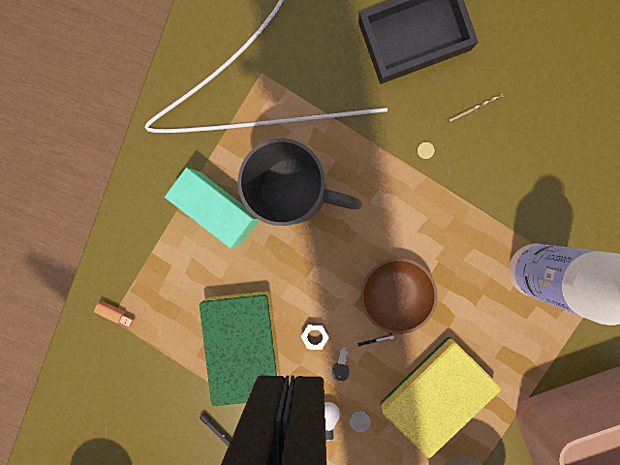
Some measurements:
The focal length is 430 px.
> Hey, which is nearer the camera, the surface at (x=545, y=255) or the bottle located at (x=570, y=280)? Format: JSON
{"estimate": "bottle located at (x=570, y=280)"}
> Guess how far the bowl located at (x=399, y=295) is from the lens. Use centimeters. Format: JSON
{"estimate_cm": 45.8}
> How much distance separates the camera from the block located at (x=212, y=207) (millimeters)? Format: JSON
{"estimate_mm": 418}
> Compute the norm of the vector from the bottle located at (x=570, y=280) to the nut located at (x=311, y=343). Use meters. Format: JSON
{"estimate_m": 0.250}
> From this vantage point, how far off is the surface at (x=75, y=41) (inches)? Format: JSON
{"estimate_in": 42.8}
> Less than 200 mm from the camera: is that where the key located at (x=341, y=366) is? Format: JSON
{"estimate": false}
